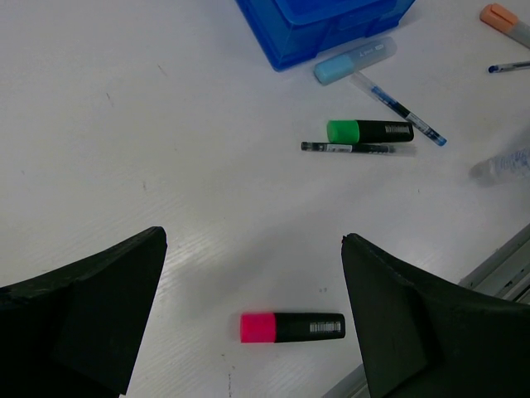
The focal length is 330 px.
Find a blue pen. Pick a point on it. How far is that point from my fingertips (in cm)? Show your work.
Where the fingertips would meet: at (251, 238), depth ≈ 14.9 cm
Blue pen: at (361, 80), depth ≈ 40.1 cm
Forward = object depth - fingertip depth = 40.1 - 14.9 = 25.2 cm
Right of the fingertips ≈ 12.6 cm
Down from the fingertips ≈ -16.6 cm
Total distance = sqrt(forward^2 + right^2 + down^2) = sqrt(25.2^2 + 12.6^2 + (-16.6)^2) = 32.7 cm
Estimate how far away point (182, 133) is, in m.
0.349
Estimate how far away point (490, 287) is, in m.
0.376
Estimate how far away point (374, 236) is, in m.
0.362
